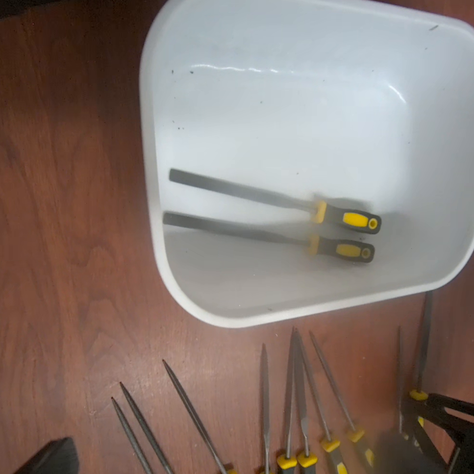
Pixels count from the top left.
how much further forward from fingertips to the white storage box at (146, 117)
Use cm. -> 9.9 cm.
Must the end effector translate rightward to align with the white storage box? Write 1 for yes and 0 for no. -> 0
